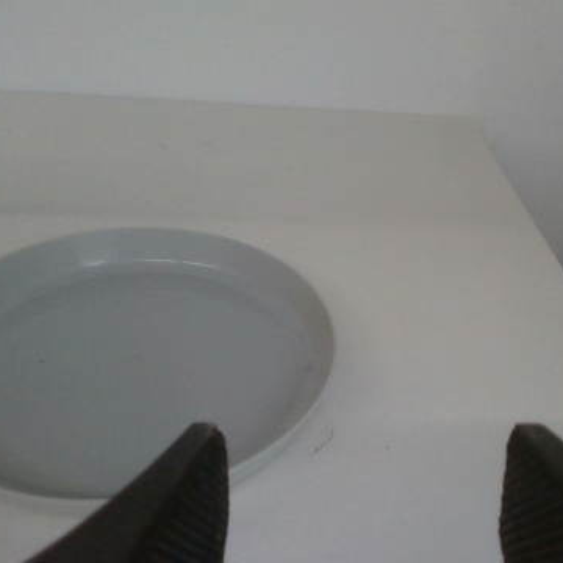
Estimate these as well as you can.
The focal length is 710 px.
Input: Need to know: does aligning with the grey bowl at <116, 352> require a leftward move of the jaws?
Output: Yes
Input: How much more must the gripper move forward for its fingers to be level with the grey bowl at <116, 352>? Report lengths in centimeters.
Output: Roughly 20.5 cm
